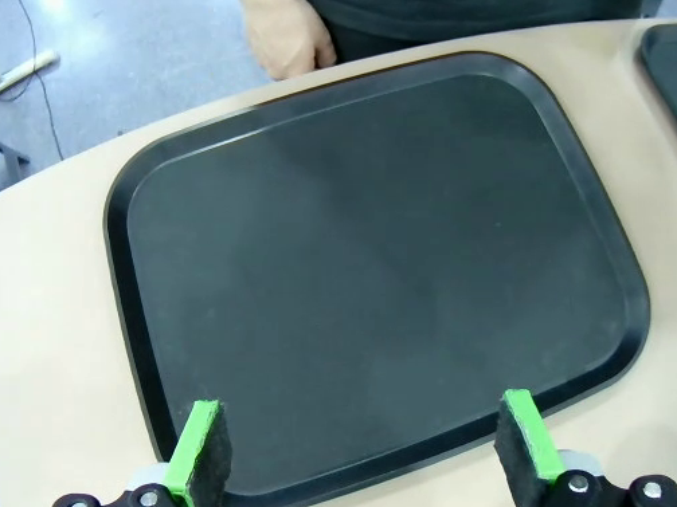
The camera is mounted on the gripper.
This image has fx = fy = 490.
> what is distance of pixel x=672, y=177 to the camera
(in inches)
13.1 in
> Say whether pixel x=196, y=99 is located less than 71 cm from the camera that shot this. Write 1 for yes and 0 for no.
0
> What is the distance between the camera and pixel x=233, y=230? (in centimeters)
32.4 cm
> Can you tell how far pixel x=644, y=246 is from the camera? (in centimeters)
31.7 cm
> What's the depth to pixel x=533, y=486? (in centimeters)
9.5 cm
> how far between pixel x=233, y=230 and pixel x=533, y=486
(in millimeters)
266 mm
